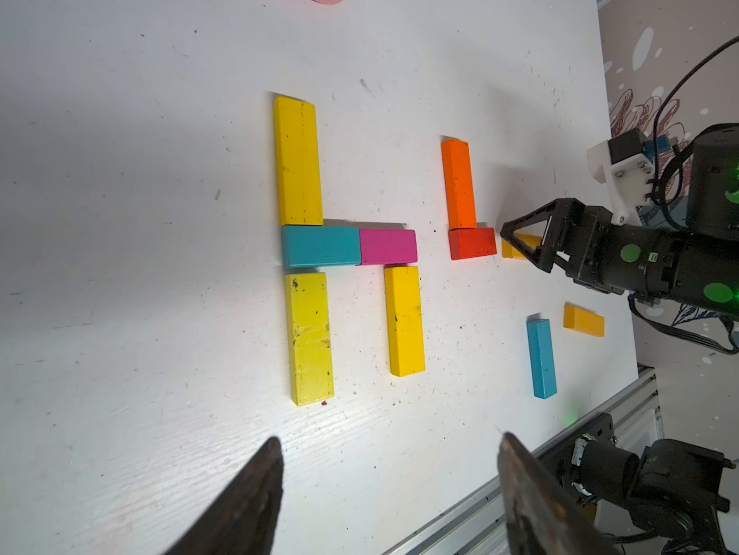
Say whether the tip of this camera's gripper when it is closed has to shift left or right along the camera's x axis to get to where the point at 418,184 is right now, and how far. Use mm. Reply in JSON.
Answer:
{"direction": "right", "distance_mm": 44}

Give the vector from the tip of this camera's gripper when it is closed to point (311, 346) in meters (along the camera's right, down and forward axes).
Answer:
(-0.048, -0.002, 0.134)

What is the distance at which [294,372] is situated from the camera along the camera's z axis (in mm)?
225

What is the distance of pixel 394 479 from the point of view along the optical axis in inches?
10.78

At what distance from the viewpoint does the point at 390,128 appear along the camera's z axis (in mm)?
295

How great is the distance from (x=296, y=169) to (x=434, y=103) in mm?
185

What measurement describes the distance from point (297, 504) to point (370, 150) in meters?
0.274

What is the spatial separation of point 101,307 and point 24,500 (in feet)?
0.306

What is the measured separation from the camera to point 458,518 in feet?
1.002

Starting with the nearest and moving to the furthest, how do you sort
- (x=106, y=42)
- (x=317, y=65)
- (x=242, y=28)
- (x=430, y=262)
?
1. (x=106, y=42)
2. (x=242, y=28)
3. (x=317, y=65)
4. (x=430, y=262)

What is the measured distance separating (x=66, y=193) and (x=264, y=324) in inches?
5.06

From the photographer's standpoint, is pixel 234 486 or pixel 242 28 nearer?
pixel 234 486

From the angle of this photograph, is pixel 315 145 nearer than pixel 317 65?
Yes

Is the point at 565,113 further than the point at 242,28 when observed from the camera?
Yes

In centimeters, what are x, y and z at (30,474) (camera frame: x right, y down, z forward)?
(-17.1, 9.4, 16.9)

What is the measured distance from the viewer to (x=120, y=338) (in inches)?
7.47

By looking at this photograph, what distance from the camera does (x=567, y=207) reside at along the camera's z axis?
0.267 meters

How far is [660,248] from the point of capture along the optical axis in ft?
0.769

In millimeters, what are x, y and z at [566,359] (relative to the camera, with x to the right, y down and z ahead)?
(280, 109, 426)

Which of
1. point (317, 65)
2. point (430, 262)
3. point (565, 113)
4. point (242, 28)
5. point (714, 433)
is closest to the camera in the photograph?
point (242, 28)

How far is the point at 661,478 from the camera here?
1.032ft

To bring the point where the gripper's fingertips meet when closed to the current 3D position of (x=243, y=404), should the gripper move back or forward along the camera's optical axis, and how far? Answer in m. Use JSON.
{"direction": "forward", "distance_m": 0.123}

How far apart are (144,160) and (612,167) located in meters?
0.375

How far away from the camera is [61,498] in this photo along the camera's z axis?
0.174 m

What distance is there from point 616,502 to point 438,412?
0.263 metres

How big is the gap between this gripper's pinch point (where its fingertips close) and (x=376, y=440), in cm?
19.0

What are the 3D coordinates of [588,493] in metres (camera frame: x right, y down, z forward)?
(0.287, 0.264, 0.391)
